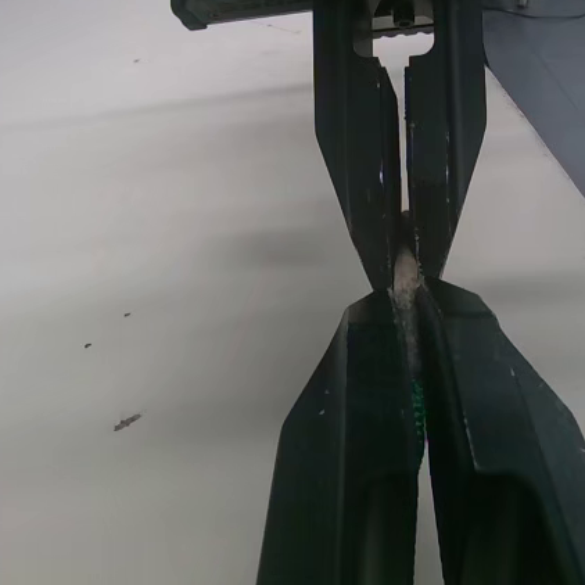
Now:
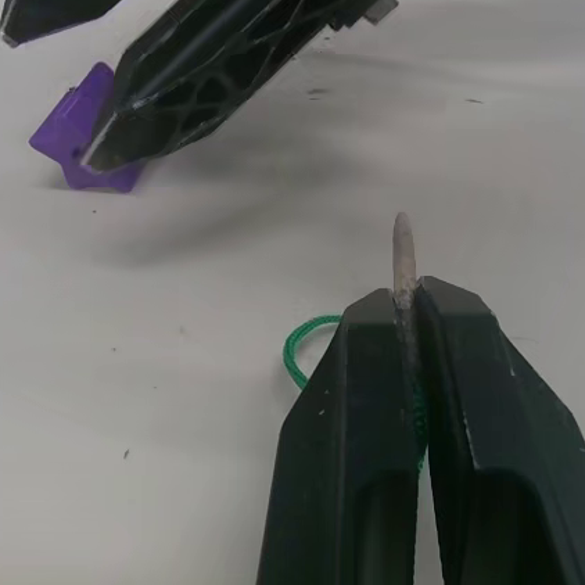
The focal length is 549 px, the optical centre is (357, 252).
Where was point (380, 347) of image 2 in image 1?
on the gripper
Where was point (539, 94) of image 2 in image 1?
hidden
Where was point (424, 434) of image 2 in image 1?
on the gripper
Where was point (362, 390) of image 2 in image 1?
on the gripper
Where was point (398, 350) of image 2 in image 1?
on the gripper
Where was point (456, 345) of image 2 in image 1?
on the gripper
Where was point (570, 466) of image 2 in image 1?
on the gripper
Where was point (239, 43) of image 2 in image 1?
out of view
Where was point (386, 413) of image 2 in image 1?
on the gripper
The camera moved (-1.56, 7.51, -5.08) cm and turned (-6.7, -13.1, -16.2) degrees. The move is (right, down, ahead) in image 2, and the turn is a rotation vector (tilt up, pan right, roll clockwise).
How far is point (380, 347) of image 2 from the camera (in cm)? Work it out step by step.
In image 1: it moves with the camera, so can't triangulate
Depth by eye ≈ 7.3 cm
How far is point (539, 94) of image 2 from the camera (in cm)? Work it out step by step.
In image 1: hidden, so can't triangulate
Depth by eye ≈ 21.4 cm
